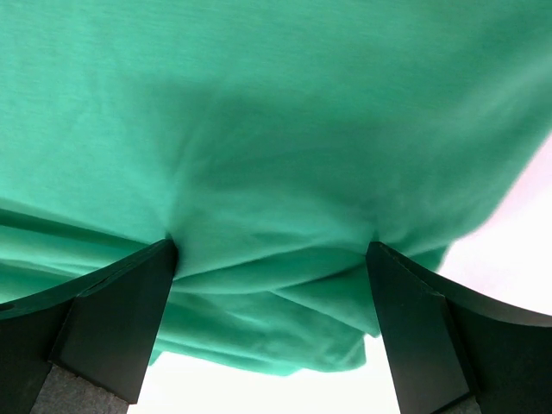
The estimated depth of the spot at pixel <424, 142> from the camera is 4.4 inches.
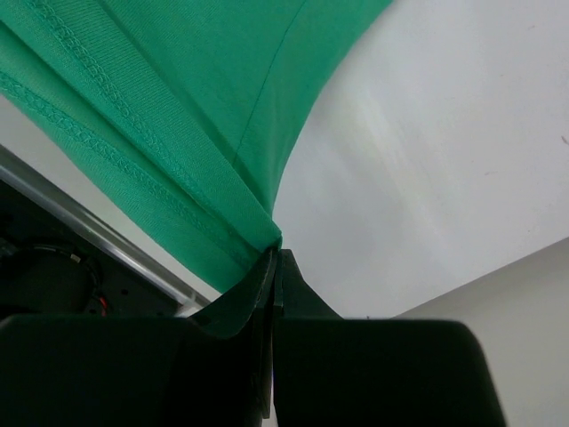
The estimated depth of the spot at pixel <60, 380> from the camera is 1.2 inches.
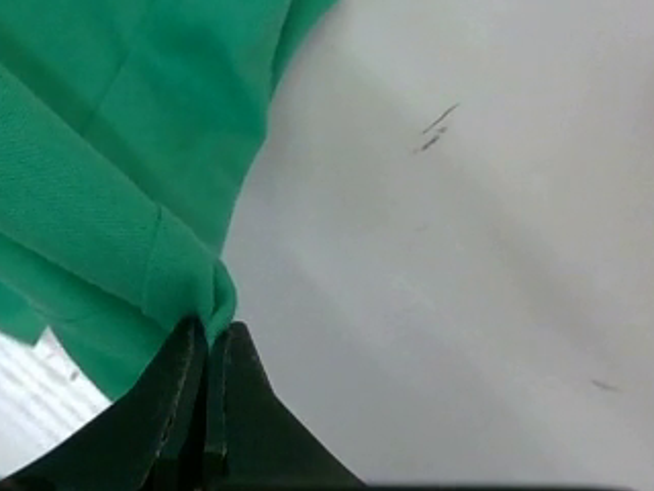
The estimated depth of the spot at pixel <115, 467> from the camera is 3.1 inches.
